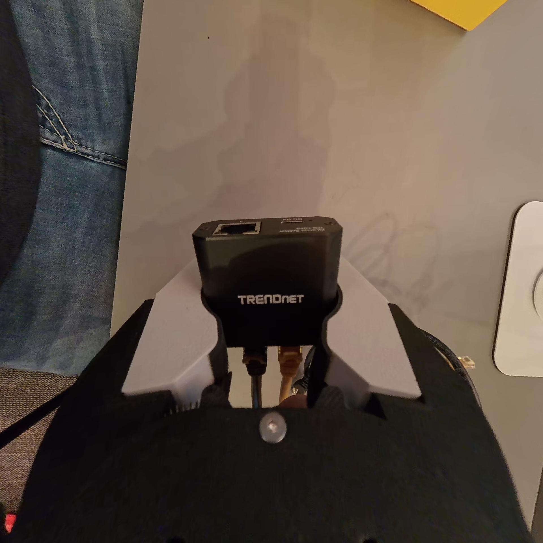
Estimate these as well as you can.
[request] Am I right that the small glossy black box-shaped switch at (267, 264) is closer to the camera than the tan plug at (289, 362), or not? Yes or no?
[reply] yes
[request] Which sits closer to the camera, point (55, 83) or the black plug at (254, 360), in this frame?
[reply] the black plug at (254, 360)
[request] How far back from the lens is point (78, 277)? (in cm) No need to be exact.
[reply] around 23 cm
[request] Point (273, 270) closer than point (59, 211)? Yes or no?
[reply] yes
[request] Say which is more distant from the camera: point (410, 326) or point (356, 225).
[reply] point (356, 225)
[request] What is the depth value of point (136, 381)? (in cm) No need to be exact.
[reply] around 6 cm
